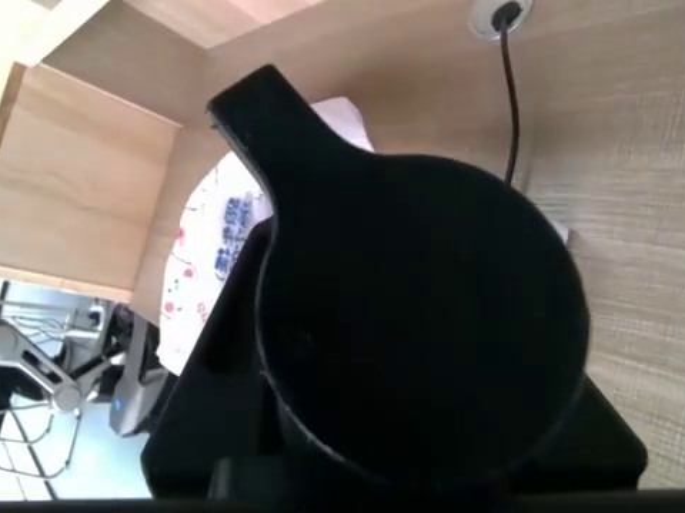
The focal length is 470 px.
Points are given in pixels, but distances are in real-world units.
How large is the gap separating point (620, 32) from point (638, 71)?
35 mm

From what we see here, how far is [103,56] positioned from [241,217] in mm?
374

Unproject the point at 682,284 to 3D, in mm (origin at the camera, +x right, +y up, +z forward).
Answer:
(191, -16, 272)

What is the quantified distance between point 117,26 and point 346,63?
15.83 inches

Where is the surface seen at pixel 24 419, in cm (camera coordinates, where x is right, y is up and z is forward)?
(-203.1, -104.8, 286.4)

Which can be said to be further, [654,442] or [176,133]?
[176,133]

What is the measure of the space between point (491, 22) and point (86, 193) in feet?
2.055

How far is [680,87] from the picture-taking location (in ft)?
0.977

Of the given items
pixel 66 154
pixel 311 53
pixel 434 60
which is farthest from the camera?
pixel 66 154

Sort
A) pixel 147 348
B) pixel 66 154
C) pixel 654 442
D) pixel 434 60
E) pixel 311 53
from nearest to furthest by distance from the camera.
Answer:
1. pixel 654 442
2. pixel 434 60
3. pixel 311 53
4. pixel 66 154
5. pixel 147 348

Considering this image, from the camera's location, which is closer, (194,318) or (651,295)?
(651,295)

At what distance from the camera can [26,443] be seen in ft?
8.942

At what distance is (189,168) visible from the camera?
2.434 ft

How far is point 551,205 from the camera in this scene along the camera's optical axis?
334 mm

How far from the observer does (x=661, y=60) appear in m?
0.308

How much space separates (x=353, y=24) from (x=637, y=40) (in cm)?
31.0

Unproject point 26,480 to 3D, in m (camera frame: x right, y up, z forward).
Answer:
(-1.804, -1.285, 2.554)

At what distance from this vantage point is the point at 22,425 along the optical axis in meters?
2.849

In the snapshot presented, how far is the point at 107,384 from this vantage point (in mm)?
1841

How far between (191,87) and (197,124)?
0.240 feet

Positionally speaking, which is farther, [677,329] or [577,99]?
[577,99]

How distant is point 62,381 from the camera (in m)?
1.635

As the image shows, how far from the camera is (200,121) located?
764mm
